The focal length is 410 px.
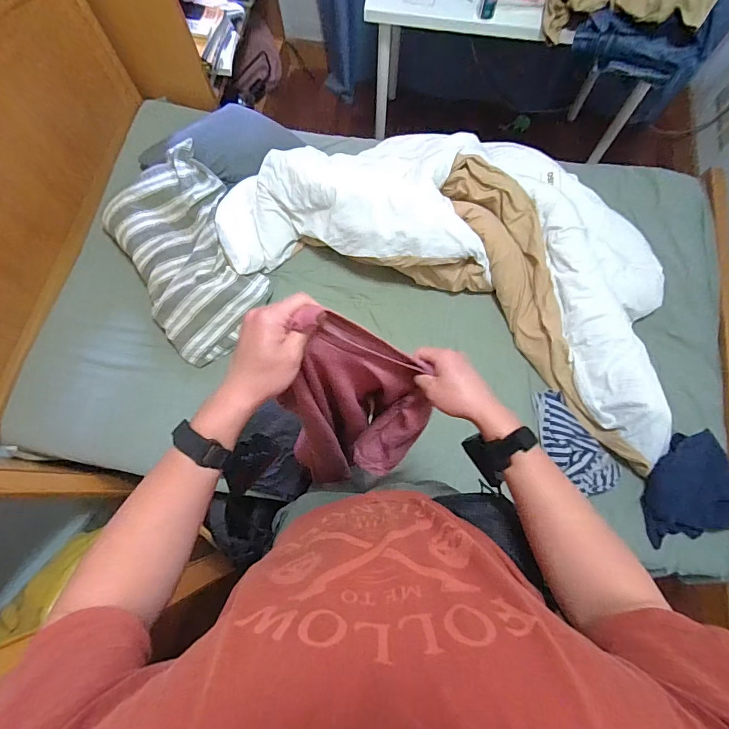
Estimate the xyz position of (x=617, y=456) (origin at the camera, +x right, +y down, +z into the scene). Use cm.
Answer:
(68.5, 25.0, 110.6)

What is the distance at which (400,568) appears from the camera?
34.3 centimetres

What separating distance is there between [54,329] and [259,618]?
1.31 m

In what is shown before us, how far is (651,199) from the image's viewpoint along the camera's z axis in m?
1.41

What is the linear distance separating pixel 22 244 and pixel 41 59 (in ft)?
1.63

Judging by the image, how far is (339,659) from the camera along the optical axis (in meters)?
0.24

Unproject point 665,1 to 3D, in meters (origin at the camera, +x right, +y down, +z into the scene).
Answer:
(0.818, -0.985, 1.108)

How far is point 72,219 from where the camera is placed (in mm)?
1282

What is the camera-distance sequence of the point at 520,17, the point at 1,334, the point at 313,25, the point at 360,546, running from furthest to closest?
the point at 313,25, the point at 520,17, the point at 1,334, the point at 360,546

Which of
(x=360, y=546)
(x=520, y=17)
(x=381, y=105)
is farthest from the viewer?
(x=381, y=105)

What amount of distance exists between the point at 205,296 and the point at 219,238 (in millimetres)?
186

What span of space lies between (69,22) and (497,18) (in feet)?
4.32

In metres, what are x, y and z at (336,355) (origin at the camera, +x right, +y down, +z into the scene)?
(-0.034, -0.011, 0.496)

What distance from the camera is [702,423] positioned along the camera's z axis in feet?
3.80

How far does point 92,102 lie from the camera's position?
1271 millimetres

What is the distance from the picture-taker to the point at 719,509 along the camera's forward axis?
1058 millimetres

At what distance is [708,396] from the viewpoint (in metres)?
1.15

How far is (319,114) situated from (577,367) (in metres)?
1.99

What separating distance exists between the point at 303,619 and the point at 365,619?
42 millimetres

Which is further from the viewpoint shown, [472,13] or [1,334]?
[472,13]

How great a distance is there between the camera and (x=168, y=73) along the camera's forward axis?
1.45 metres

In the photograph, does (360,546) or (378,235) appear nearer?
(360,546)

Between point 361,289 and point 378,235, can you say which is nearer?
point 378,235
